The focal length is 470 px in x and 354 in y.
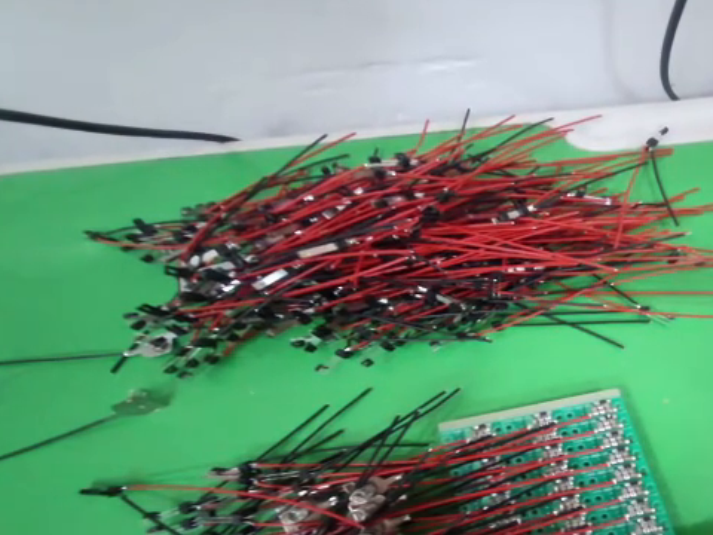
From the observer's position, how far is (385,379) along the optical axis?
0.645 ft

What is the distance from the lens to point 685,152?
214mm

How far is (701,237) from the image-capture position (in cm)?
18.4

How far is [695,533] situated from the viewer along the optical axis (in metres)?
0.12

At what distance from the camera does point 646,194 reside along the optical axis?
207 millimetres

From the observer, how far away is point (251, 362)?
223 mm

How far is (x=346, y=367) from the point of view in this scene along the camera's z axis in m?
0.20

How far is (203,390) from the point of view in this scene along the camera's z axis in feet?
0.73
